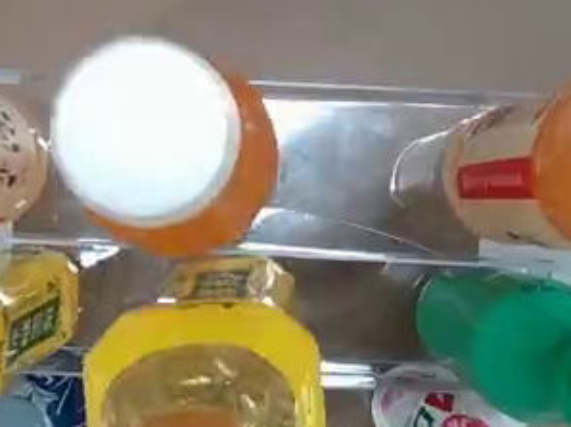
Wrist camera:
Which is closer to where the photo was taken from, the point at <518, 179> or the point at <261, 12>?
I'd say the point at <518, 179>.
Checking: how far is the point at <56, 136> from my camera right now, in mm?
Close to 149 millimeters.
How far into the scene is the point at <250, 420>, counting from the camera, in mm?
I'd say 159 millimeters.
camera to the point at <343, 142> distance pls
Use mm.
About 346 millimeters.
What's the as-the-crow-flies distance from the point at <320, 274> to the point at <343, 142>, in mm?
~147 millimeters
